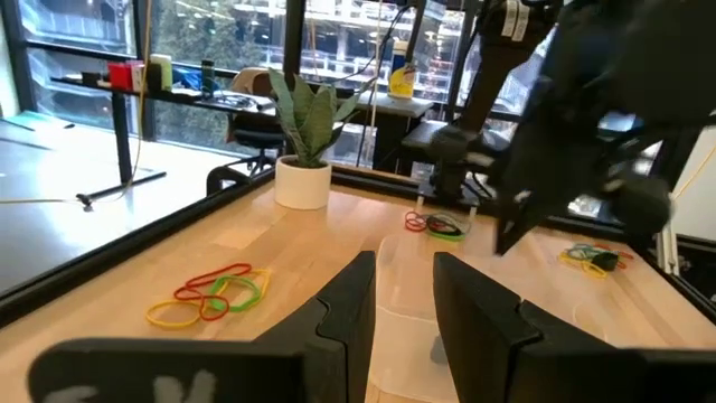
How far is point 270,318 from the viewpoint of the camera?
0.355 metres

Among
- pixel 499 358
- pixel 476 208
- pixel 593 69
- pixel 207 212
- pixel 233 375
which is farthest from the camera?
pixel 476 208

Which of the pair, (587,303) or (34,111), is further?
(34,111)

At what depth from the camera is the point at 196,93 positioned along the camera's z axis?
209.3 cm

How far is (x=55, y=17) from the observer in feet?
10.614

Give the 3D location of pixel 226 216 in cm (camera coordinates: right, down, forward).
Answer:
(-20.8, 1.7, 55.8)

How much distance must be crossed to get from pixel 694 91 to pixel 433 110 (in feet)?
4.028

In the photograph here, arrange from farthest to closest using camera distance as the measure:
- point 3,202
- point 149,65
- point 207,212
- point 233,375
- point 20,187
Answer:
point 20,187
point 3,202
point 149,65
point 207,212
point 233,375

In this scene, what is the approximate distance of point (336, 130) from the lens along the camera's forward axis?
0.615 m

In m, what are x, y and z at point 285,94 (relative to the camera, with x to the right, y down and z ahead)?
(-0.128, -0.188, 0.614)

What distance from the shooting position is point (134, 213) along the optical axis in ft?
7.748

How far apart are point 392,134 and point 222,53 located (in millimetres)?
2521

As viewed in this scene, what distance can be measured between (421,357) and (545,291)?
0.243 meters

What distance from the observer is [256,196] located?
2.137 feet

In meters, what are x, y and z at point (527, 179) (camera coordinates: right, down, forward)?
(0.113, -0.018, 0.245)

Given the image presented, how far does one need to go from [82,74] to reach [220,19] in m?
1.152

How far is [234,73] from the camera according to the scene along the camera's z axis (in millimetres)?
2753

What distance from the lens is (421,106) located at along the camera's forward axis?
1211mm

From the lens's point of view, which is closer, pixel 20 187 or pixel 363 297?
pixel 363 297

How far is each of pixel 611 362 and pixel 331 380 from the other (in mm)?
32

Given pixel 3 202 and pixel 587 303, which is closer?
pixel 587 303

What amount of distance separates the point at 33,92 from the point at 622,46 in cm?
483.4

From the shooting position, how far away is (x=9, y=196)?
7.672ft
